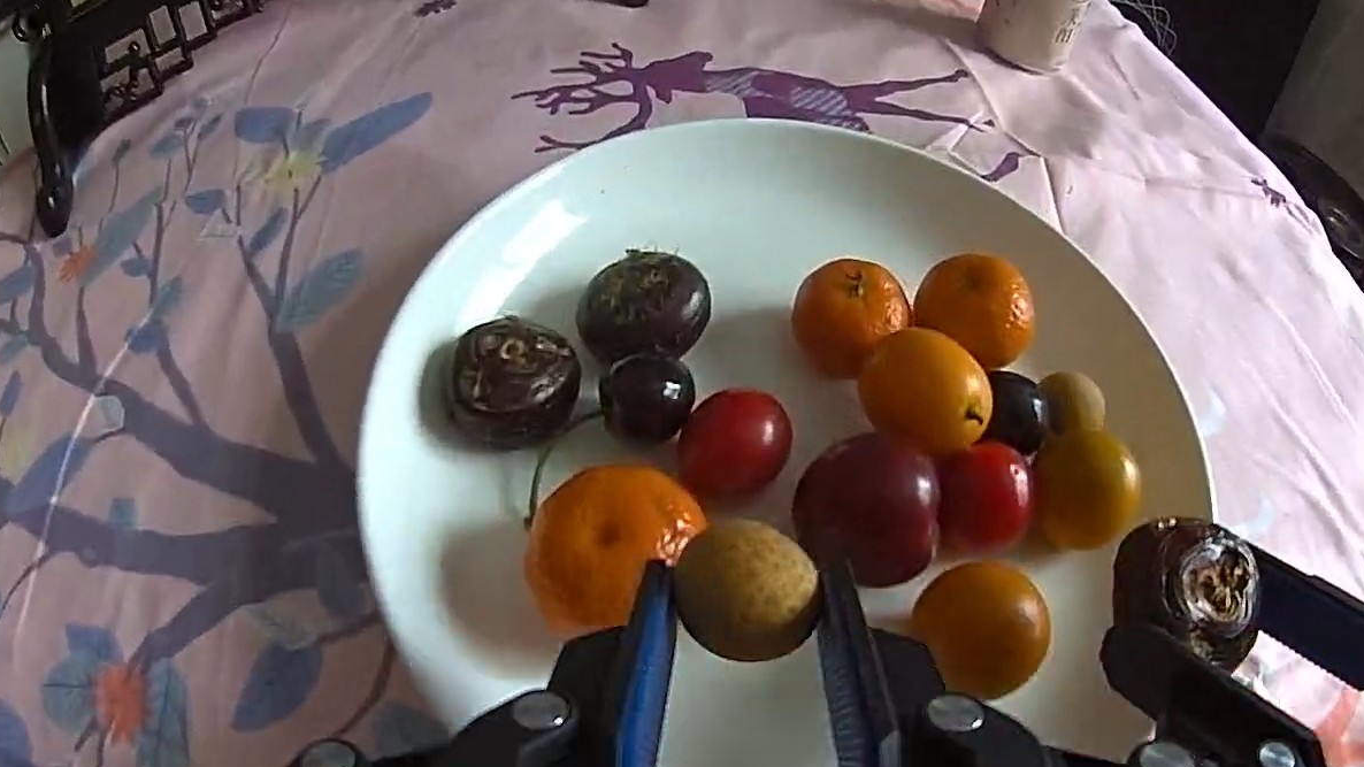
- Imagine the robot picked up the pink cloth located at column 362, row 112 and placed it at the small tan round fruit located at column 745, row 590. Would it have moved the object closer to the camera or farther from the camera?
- Closer.
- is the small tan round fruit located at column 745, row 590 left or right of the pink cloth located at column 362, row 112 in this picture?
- Right.
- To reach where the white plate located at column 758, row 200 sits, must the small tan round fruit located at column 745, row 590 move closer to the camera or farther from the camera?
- Farther.
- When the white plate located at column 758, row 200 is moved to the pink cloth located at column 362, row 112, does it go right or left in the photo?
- Left.
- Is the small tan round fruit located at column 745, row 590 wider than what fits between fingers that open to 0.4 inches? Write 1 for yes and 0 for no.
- 1
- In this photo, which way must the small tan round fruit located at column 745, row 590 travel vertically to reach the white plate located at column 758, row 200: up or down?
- Up.
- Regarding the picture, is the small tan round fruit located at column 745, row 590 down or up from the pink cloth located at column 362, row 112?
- Down.
